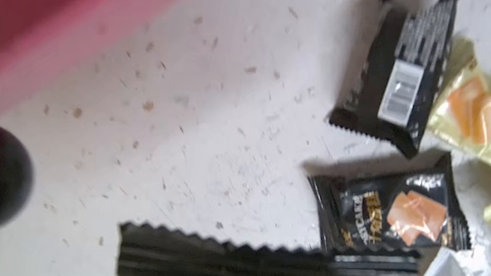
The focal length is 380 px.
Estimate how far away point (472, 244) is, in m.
0.228
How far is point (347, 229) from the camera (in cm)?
21.7
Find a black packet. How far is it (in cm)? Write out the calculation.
Position in the image: (384, 109)
Edges: (371, 44), (442, 74)
Apparent size = sqrt((442 - 371)**2 + (74 - 44)**2) = 77 px
Actual size ~ 3.7 cm
Depth = focal length * actual size / apparent size = 380 * 3.7 / 77 = 18.3 cm
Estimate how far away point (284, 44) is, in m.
0.219
